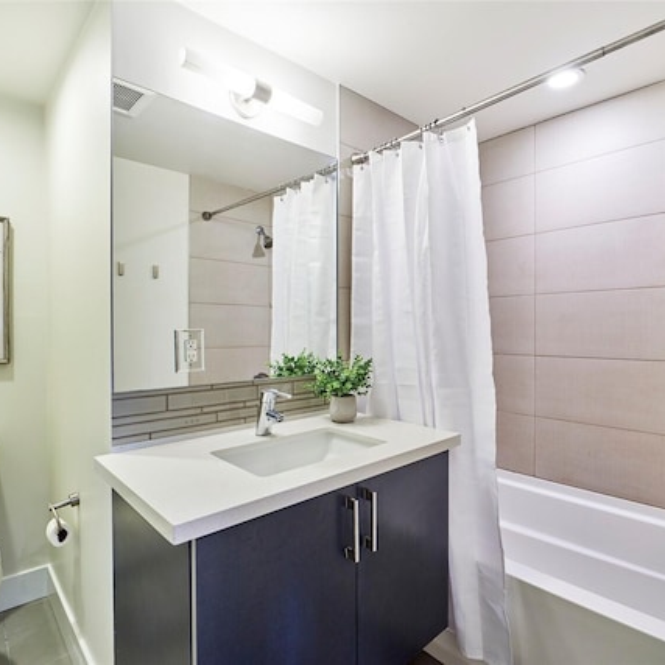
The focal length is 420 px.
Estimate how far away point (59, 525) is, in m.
1.459
